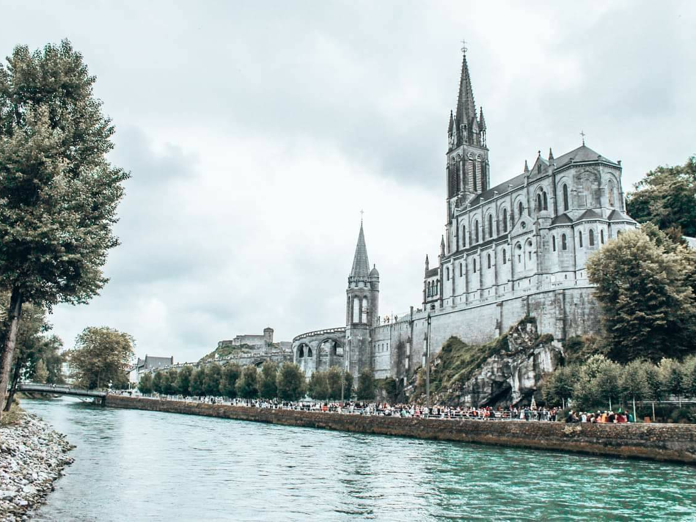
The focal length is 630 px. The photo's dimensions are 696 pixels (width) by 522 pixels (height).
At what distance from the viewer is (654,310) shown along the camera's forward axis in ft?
136

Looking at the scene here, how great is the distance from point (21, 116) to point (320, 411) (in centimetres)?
3509

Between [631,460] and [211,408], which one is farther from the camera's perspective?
[211,408]

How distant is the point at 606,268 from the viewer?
146 feet

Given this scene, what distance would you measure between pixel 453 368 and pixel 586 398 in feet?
76.9

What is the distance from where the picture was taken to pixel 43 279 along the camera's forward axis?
22649mm

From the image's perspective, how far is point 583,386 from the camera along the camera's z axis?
1460 inches

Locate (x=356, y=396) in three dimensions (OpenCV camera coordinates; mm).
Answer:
(1046, 16278, 76059)

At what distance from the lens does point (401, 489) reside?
20463mm

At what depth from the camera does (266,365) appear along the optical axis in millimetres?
76455

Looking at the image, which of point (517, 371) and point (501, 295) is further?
point (501, 295)

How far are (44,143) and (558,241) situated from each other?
156 feet

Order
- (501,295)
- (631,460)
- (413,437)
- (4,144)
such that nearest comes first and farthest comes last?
(4,144) < (631,460) < (413,437) < (501,295)

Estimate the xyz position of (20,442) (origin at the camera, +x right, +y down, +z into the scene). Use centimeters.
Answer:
(-1071, 595, 2098)

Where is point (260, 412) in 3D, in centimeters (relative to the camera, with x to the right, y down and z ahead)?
(-813, 1417, 5922)

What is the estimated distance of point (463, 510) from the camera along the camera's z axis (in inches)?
666

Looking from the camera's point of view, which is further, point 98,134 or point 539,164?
point 539,164

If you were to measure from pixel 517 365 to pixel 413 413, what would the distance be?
10.2 meters

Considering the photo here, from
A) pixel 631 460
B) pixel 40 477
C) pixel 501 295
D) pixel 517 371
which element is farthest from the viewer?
pixel 501 295

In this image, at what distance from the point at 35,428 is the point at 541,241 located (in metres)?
45.9

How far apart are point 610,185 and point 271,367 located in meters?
42.9

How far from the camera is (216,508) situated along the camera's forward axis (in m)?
16.3

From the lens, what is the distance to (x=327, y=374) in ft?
241
